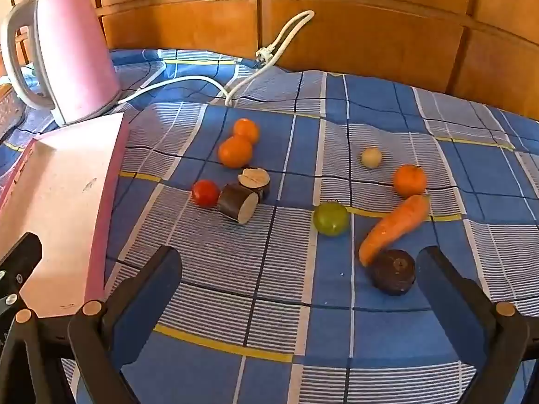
<question>Distance of the green fruit near [331, 219] from the lens? Round it. Don't use digits.</question>
<answer>Ten inches</answer>
<question>Width of the green fruit near [331, 219] greater than 1.9 inches? Answer yes or no.</question>
<answer>No</answer>
<question>Which one's further back, the dark round fruit near [392, 267] or the pink electric kettle near [73, 68]?</question>
<answer>The pink electric kettle</answer>
<question>What's the 3D distance the pink electric kettle near [73, 68] to the green fruit near [331, 219]? Round it. Don't use digits.</question>
<answer>Seventeen inches</answer>
